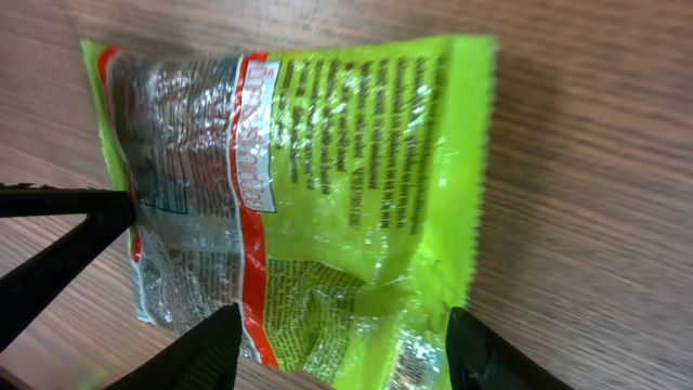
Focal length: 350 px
**Along the approach direction, how far must the gripper still advance to reach the snack bag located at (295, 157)?**
3.1 cm

**What side-to-side motion aligns the claw with the snack bag?**
Left by 1.5 cm

**need the TCP aimed at the snack bag, camera frame up or down?**
Up

